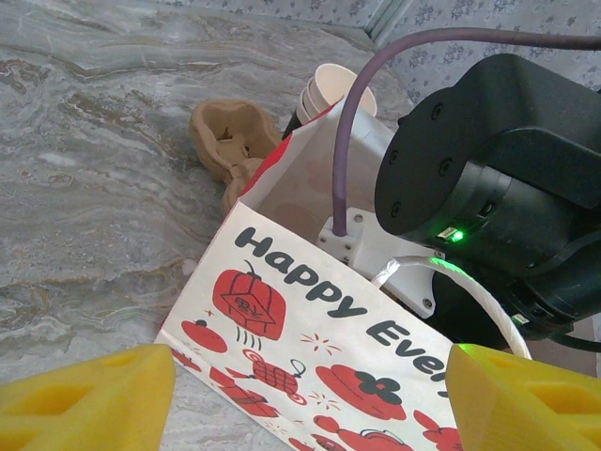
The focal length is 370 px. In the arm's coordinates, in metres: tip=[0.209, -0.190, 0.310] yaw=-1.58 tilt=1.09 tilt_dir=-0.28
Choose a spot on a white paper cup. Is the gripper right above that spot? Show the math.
White paper cup: at (331, 89)
Where the gripper would land: (154, 433)
Error right in the image ~ 0.101 m
Error up in the image ~ 0.341 m
Image right, in the arm's axes = (cos(yaw), sin(yaw)) = (cos(-1.58), sin(-1.58)) = (-0.009, -1.000)
Image up, in the arm's axes = (-sin(yaw), cos(yaw)) = (1.000, -0.009)
Move = error right * image right + error up * image up = 0.101 * (-0.009, -1.000) + 0.341 * (1.000, -0.009) = (0.340, -0.104) m
Goal = tip + move = (0.209, -0.190) + (0.340, -0.104) = (0.549, -0.294) m
Distance to move = sqrt(0.340**2 + (-0.104)**2) = 0.356 m
Lined up (within 0.02 m)? 0.356 >= 0.02, so no
